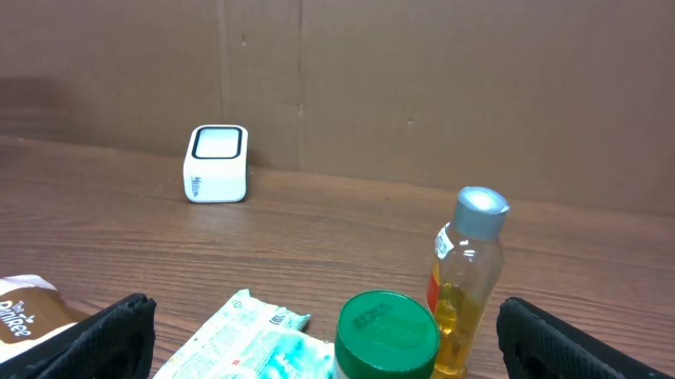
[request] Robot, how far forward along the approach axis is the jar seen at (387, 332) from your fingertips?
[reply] 8.2 centimeters.
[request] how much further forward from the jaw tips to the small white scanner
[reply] 39.5 centimeters.
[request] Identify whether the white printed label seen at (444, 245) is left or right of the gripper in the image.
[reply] Right.
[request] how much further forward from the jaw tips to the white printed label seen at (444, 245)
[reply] 12.1 centimeters.
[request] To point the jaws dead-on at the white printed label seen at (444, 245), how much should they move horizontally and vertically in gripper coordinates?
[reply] 7.3 centimeters right; 5.9 centimeters down.
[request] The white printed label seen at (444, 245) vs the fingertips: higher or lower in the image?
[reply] Higher.
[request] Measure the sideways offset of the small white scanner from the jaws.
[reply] 17.8 centimeters left.
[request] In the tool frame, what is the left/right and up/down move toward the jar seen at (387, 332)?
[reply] 3.2 centimeters right; 9.6 centimeters down.
